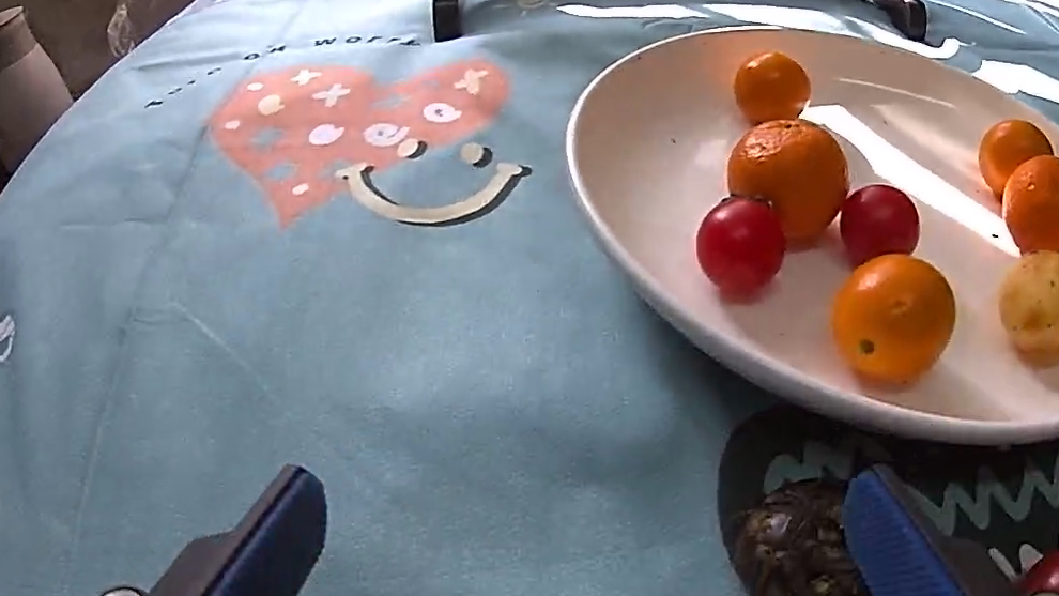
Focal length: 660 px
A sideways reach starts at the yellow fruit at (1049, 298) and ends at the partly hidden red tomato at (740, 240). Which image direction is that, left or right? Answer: Left
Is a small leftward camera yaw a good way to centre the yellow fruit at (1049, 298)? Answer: No
